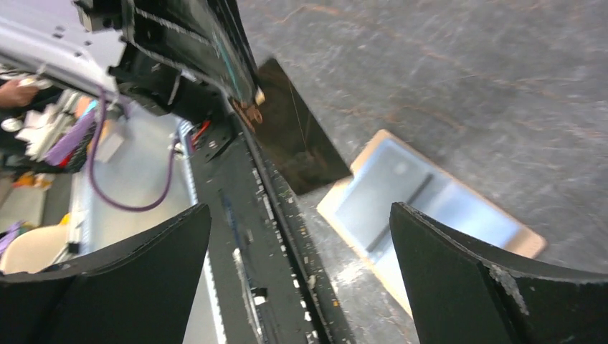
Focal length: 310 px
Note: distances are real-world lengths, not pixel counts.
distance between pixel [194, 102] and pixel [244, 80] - 320 mm
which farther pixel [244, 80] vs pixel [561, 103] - pixel [561, 103]
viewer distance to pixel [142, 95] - 406 mm
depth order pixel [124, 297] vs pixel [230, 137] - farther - pixel [230, 137]
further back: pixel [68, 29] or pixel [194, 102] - pixel [194, 102]
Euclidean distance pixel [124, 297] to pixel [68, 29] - 423 mm
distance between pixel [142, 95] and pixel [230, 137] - 126 mm
